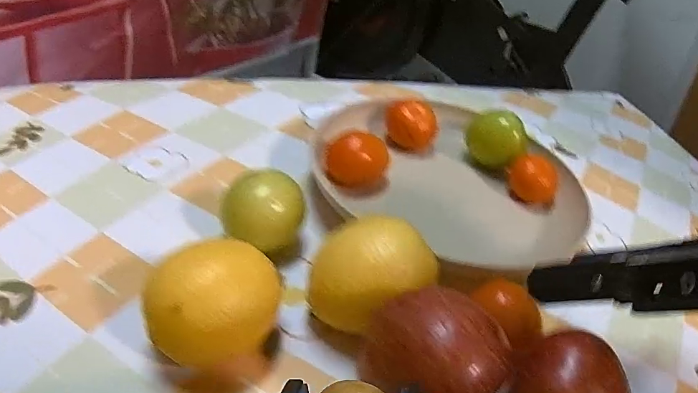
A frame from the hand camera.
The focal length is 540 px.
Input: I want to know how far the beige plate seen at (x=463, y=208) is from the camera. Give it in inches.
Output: Roughly 14.2 in
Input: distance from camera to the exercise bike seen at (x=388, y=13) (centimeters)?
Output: Roughly 129.7 cm
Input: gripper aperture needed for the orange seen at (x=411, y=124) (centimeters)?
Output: Roughly 3.9 cm
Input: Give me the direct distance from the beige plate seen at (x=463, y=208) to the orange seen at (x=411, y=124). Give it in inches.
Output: Roughly 3.0 in
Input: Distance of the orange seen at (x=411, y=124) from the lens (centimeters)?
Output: Roughly 38.6 cm
